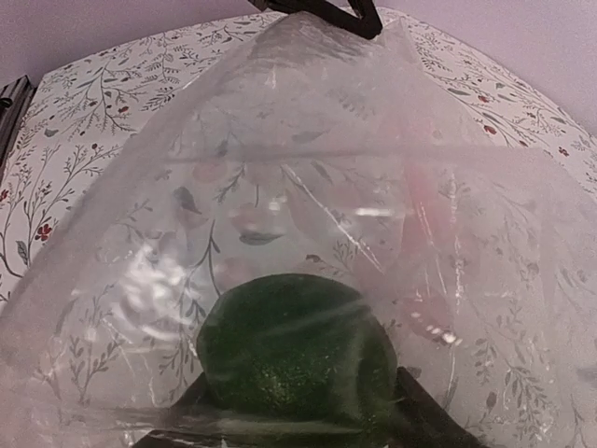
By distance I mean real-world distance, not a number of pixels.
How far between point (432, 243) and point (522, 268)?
71 millimetres

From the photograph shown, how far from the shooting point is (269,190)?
8.26 inches

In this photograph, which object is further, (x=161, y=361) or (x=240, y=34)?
(x=240, y=34)

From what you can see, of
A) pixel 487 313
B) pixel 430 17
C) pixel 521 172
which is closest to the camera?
pixel 487 313

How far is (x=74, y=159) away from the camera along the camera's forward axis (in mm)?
230

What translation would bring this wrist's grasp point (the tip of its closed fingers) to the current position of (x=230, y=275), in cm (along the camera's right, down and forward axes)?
(-3.9, -2.3, 7.7)

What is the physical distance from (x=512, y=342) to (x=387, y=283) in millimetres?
86

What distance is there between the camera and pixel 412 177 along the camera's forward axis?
22.5 cm

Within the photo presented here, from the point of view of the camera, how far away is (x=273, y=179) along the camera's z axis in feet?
0.710

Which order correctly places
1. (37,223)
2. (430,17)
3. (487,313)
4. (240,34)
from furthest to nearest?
(430,17)
(240,34)
(37,223)
(487,313)

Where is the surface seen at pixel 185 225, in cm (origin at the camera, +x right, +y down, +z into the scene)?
(-7.2, 0.2, 19.0)

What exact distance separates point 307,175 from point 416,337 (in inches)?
5.07

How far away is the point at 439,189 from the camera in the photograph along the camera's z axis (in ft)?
0.722

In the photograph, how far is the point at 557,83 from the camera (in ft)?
1.137

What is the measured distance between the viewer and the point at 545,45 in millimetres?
336

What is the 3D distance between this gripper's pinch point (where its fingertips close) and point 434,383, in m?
0.083

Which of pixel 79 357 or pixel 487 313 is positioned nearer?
pixel 79 357

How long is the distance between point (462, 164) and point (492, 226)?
6.5 centimetres

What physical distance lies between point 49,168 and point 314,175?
237mm

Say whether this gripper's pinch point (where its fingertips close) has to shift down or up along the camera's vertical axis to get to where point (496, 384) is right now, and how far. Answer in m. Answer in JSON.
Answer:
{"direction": "down", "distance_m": 0.034}

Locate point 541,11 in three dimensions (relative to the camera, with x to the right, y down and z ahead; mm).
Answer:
(369, -322, 312)

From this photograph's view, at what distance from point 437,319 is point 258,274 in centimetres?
10.1

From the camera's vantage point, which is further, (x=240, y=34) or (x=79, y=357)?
(x=240, y=34)

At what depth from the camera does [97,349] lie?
137 mm

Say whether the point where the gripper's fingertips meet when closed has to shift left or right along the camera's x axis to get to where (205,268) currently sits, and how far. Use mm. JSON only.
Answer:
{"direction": "left", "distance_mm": 55}

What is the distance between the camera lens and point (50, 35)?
1.182 ft

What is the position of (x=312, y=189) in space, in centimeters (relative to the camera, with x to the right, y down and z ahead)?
(0.8, -2.1, 21.1)
